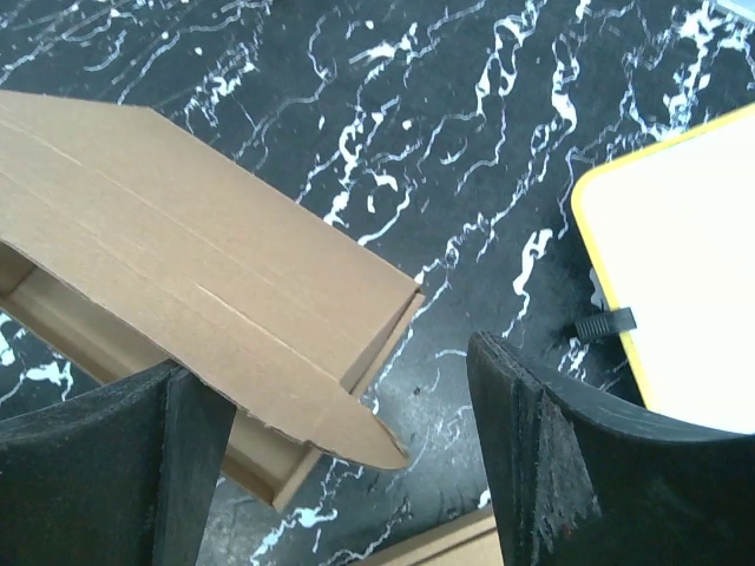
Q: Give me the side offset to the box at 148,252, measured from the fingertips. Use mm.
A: left by 67
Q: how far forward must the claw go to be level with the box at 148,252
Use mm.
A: 24
